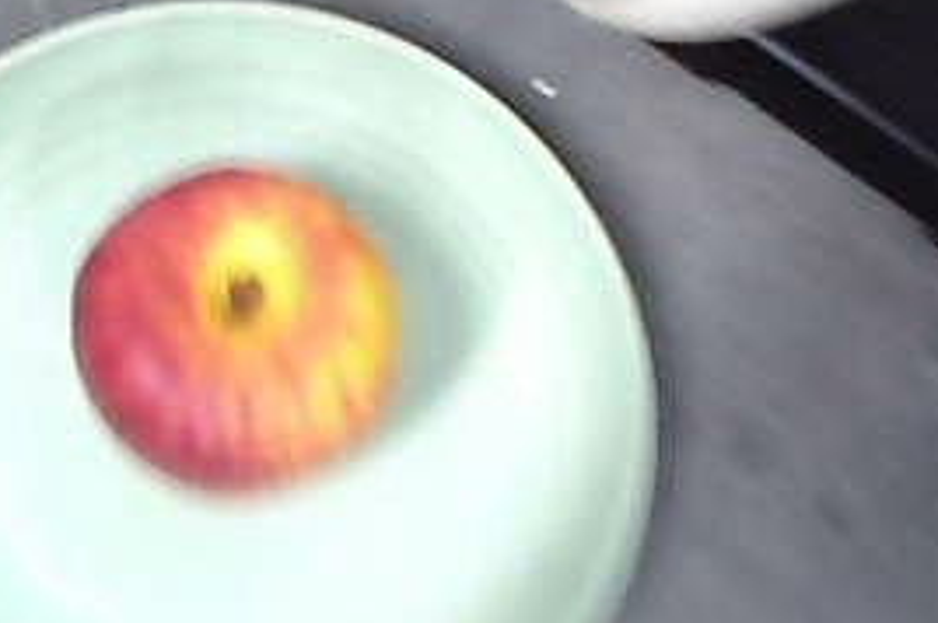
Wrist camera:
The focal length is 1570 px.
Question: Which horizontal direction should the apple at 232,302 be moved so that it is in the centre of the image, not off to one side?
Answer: right

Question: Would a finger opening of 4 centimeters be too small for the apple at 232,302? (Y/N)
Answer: Y

